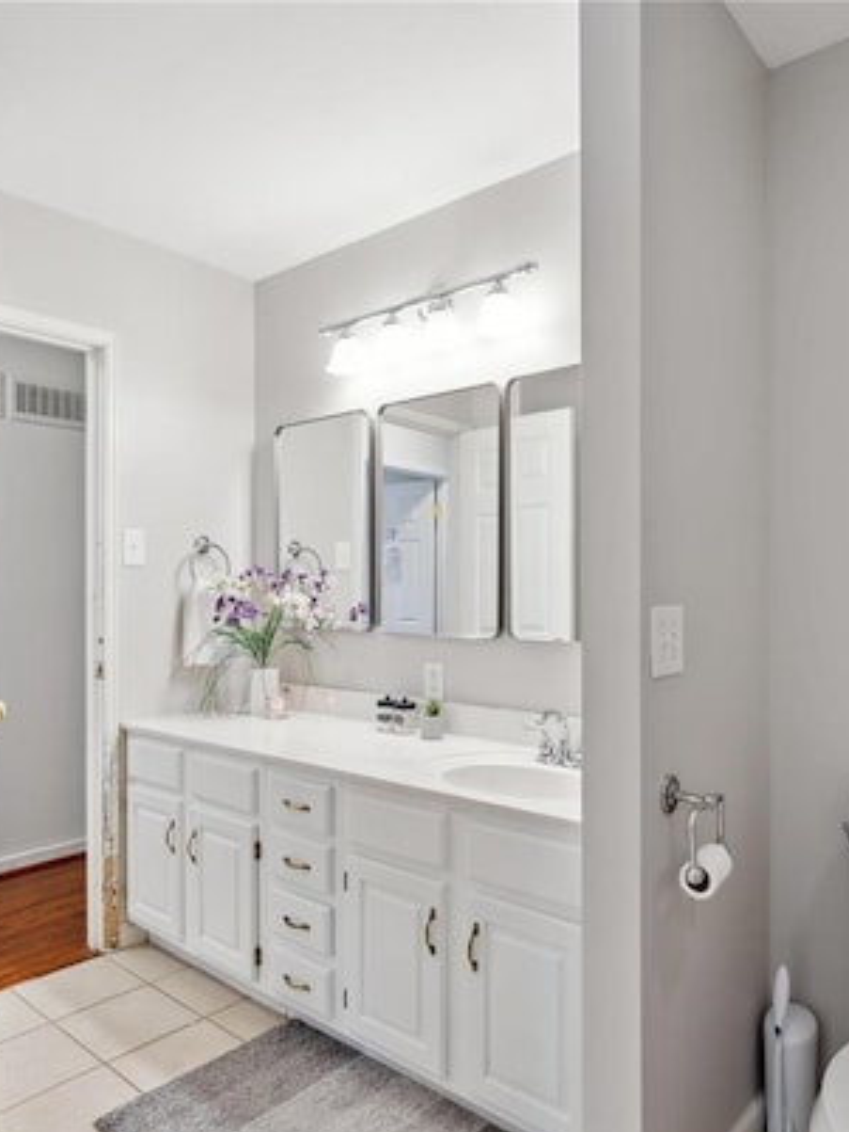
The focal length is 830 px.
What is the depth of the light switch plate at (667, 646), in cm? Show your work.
Edges: (667, 604), (666, 678)
Actual size ≈ 12.7 cm
Size in the image = √((667 − 666)² + (678 − 604)²) = 74 px
Distance = focal length × actual size / size in the image = 830 × 12.7 / 74 = 142.4 cm
